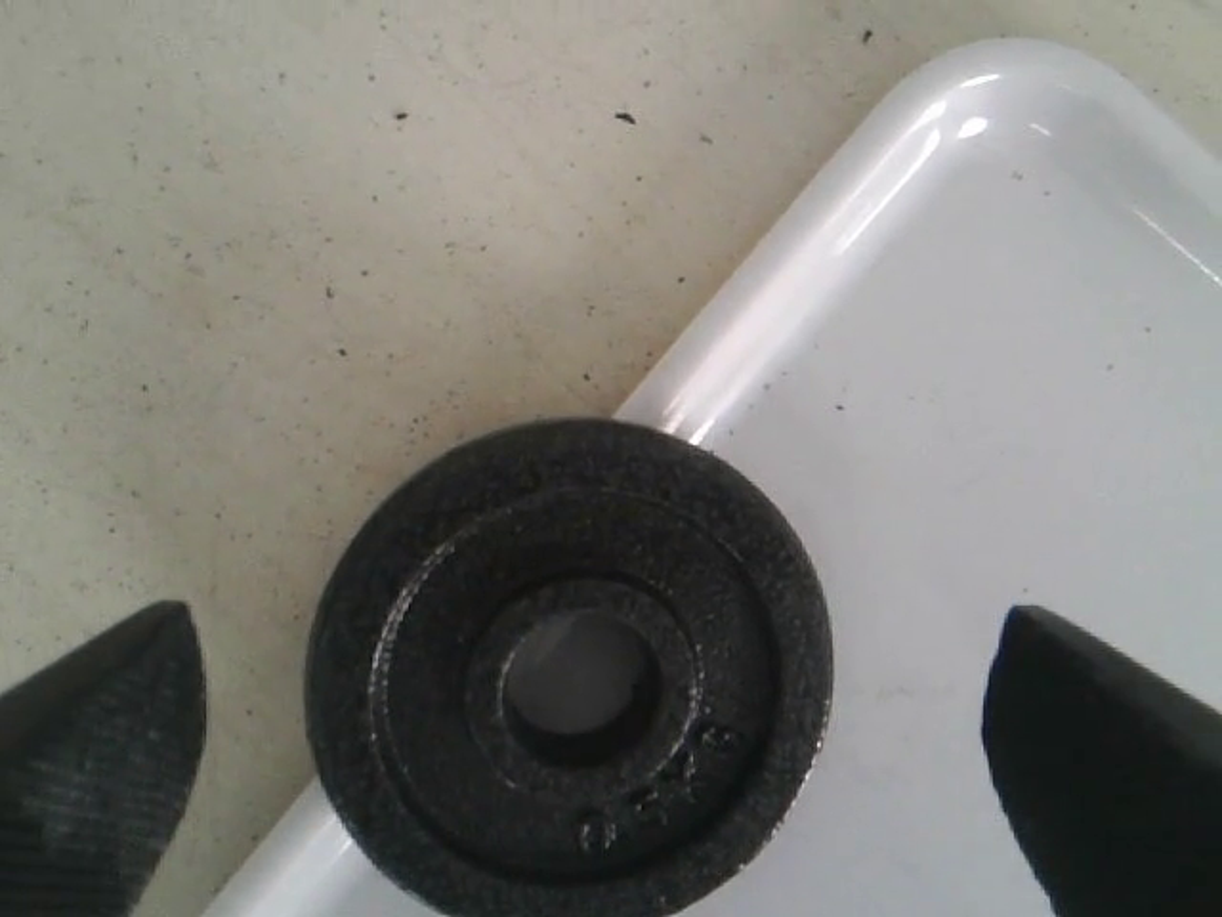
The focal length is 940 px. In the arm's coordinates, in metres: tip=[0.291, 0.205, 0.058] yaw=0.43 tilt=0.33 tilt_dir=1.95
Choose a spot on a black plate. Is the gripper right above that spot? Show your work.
Black plate: pixel (575, 679)
Spot straight below the gripper: (595, 601)
Gap right in the image ≈ -0.003 m
Gap up in the image ≈ -0.018 m
Image right, in the arm's axes = (cos(yaw), sin(yaw)) = (cos(0.43), sin(0.43)) = (0.909, 0.417)
Image up, in the arm's axes = (-sin(yaw), cos(yaw)) = (-0.417, 0.909)
Move = gap right · image right + gap up · image up = -0.003 · (0.909, 0.417) + (-0.018) · (-0.417, 0.909) = (0.005, -0.018) m
New position = tip + move = (0.291, 0.205) + (0.005, -0.018) = (0.296, 0.187) m
Length of the move = √(0.005² + (-0.018)²) = 0.019 m
Lined up (within 0.02 m)? 0.019 < 0.02, so yes
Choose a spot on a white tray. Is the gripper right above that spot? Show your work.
White tray: pixel (993, 381)
Spot straight below the gripper: (595, 601)
Gap right in the image ≈ 0.079 m
Gap up in the image ≈ 0.038 m
Image right, in the arm's axes = (cos(yaw), sin(yaw)) = (cos(0.43), sin(0.43)) = (0.909, 0.417)
Image up, in the arm's axes = (-sin(yaw), cos(yaw)) = (-0.417, 0.909)
Move = gap right · image right + gap up · image up = 0.079 · (0.909, 0.417) + 0.038 · (-0.417, 0.909) = (0.056, 0.067) m
New position = tip + move = (0.291, 0.205) + (0.056, 0.067) = (0.347, 0.272) m
Length of the move = √(0.056² + 0.067²) = 0.087 m
Lined up (within 0.02 m)? 0.087 ≥ 0.02, so no
